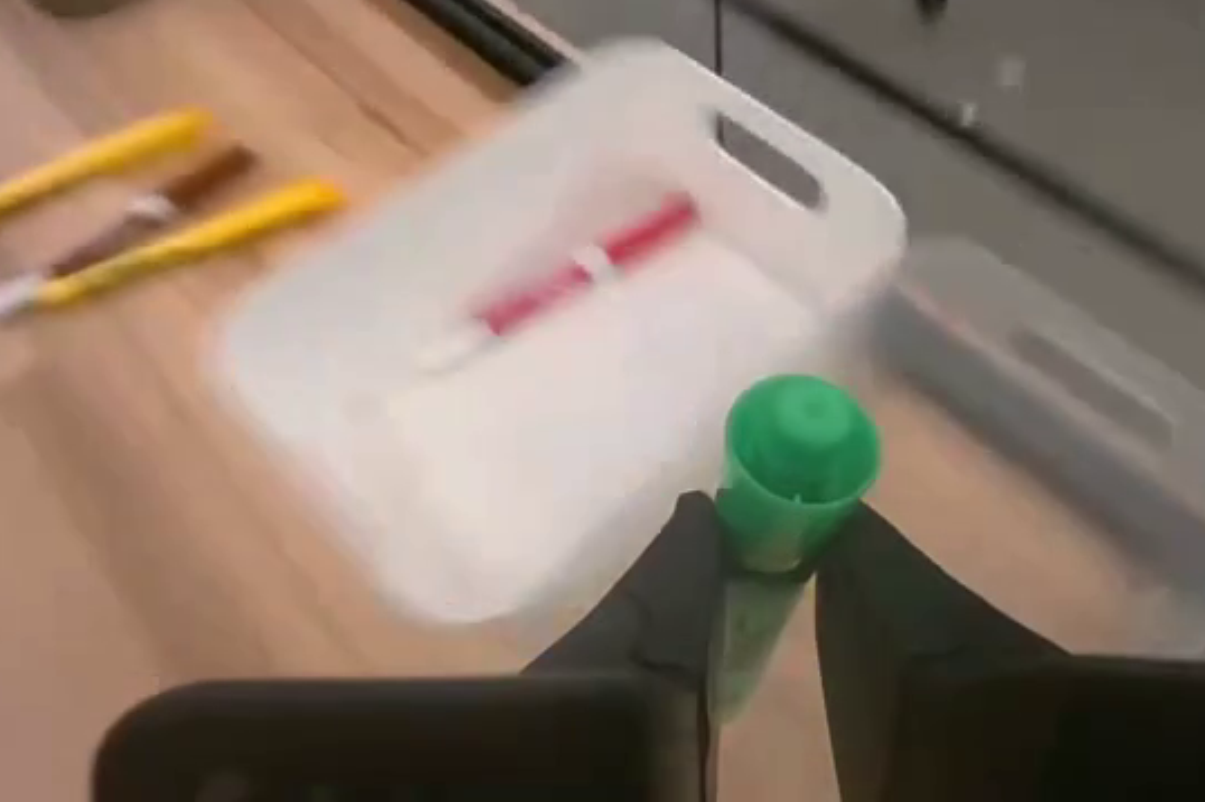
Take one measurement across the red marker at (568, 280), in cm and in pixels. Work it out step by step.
Physical size ≈ 13.6 cm
Edge pixels: (422, 362), (696, 209)
Apparent size = sqrt((696 - 422)^2 + (362 - 209)^2) = 314 px
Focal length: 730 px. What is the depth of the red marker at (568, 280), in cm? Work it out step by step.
Distance from the camera = focal length * physical size / apparent size = 730 * 13.6 / 314 = 31.6 cm
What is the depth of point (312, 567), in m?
0.271
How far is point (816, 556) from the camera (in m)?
0.091
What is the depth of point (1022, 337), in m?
0.313
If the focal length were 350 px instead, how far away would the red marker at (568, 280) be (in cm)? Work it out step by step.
Distance from the camera = focal length * physical size / apparent size = 350 * 13.6 / 314 = 15.2 cm
